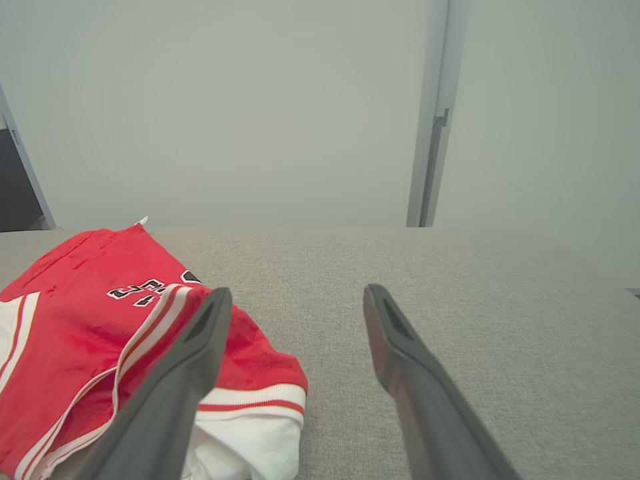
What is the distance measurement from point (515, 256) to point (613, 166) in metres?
0.550

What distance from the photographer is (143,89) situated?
723mm

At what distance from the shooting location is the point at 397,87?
28.14 inches

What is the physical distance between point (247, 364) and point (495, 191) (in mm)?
780

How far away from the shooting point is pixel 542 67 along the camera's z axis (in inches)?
27.15

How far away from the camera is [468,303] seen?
32.5cm

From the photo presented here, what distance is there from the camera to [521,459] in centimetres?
19.2

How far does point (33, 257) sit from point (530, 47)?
921mm

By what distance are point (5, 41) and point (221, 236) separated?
0.743 metres

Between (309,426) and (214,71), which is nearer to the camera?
(309,426)

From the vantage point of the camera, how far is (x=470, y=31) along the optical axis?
0.669 m

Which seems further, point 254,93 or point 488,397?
point 254,93

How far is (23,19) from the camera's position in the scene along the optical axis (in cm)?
66.7

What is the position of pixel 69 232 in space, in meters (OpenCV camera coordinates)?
(-0.417, -0.014, 0.514)

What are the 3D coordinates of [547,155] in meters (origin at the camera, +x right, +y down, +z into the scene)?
(0.491, -0.181, 0.759)

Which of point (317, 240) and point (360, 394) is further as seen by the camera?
point (317, 240)

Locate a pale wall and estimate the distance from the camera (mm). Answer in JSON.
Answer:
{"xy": [241, 113], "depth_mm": 741}

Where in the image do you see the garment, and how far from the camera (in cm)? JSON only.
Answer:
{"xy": [87, 333], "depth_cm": 24.6}

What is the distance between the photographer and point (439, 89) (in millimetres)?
714
